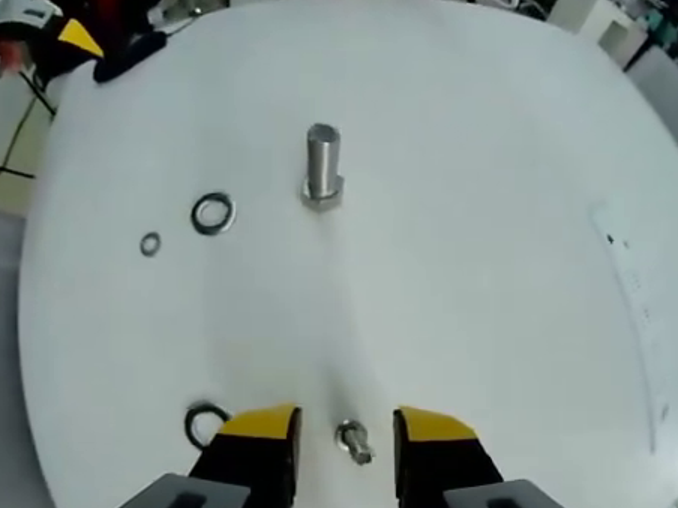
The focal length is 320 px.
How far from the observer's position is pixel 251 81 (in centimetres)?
28.0

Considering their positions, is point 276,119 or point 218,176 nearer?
point 218,176

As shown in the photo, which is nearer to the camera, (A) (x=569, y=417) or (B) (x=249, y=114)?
(A) (x=569, y=417)

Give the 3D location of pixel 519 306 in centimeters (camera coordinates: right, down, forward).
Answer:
(13.8, 3.8, 21.2)

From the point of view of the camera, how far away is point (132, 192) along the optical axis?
0.22 m

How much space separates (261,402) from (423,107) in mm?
289

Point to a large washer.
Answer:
(204, 424)

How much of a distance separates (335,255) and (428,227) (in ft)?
0.24

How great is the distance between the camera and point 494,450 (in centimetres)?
17.1

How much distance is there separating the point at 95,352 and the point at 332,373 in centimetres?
17.5

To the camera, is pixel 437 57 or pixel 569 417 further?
pixel 437 57

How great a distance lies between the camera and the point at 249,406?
6.86 inches

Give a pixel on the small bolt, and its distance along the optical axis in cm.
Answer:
[353,439], 16.6 cm

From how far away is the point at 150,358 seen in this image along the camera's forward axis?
17.9 cm

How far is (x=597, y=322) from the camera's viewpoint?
0.698 feet

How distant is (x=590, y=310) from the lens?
216 mm

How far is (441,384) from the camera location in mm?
188

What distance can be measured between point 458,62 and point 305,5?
0.23 meters

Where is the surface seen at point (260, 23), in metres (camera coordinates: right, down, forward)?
(-0.101, -0.308, 0.332)
